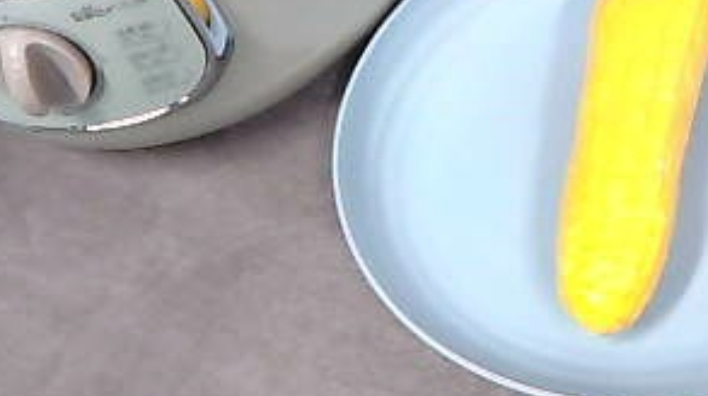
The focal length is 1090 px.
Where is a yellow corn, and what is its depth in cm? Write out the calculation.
Location: (658, 13)
Edge pixels: (575, 137), (682, 155)
Span in pixels = √((682 − 575)² + (155 − 137)²) = 109 px
Actual span ≈ 3.3 cm
Distance from the camera = focal length × actual span ÷ span in pixels = 1090 × 3.3 ÷ 109 = 33.0 cm
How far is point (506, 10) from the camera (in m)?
0.41
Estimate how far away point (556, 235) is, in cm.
37.4
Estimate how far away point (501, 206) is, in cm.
38.5
